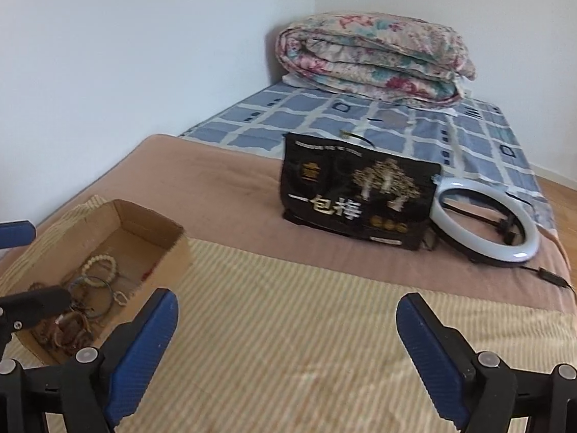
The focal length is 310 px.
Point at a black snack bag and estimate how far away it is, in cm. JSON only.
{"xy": [345, 188], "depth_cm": 45.6}
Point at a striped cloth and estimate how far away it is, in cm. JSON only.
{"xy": [285, 393], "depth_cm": 28.7}
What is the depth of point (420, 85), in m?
1.001
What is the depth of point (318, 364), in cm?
31.5
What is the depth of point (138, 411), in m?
0.256
